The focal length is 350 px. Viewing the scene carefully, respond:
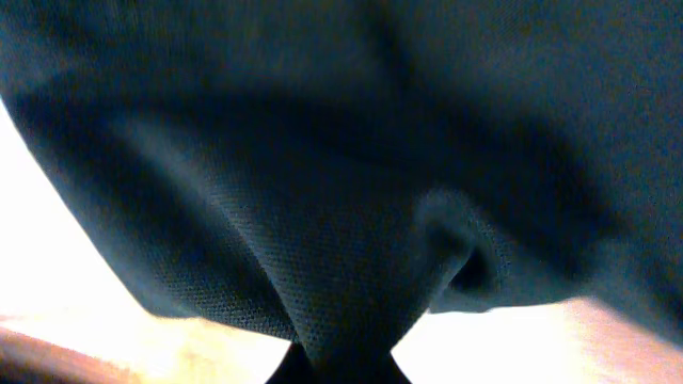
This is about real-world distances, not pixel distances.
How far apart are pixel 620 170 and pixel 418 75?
0.08m

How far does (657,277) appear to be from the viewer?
0.14m

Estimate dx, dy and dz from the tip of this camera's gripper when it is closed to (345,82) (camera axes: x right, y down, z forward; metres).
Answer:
(0.002, -0.069, 0.017)

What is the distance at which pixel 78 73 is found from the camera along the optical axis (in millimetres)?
111

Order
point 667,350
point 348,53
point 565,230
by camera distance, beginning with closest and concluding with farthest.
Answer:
1. point 348,53
2. point 565,230
3. point 667,350

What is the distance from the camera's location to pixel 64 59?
0.356 ft

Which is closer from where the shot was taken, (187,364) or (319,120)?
(319,120)

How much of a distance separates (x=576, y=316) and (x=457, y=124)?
10.6 cm

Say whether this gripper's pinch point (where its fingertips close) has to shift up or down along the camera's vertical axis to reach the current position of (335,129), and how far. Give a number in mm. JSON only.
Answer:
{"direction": "up", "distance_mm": 55}

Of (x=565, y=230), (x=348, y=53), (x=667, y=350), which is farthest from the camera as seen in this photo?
(x=667, y=350)

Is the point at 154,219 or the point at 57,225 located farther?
the point at 57,225

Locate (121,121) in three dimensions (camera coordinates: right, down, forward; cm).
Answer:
(-7.5, -2.4, 11.7)

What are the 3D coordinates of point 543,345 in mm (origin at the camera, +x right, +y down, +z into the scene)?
(94, 71, 160)

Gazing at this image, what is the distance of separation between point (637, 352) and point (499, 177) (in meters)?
0.12

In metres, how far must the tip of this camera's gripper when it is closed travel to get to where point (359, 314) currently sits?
0.01

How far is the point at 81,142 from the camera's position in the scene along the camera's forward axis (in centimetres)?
11.8

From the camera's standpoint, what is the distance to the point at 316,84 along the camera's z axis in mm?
113

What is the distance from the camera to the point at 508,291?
0.459 ft

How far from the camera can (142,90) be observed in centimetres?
11.4

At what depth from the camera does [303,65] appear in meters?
0.11

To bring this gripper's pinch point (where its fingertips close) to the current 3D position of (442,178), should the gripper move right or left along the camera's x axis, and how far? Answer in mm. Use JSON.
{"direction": "right", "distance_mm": 36}

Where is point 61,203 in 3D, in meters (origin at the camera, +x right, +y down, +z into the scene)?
(-0.112, 0.004, 0.137)

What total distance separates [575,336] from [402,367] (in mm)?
81

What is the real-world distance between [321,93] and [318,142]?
0.054 ft

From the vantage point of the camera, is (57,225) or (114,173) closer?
(114,173)

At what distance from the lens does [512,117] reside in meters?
0.12

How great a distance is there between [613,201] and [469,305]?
0.07 meters
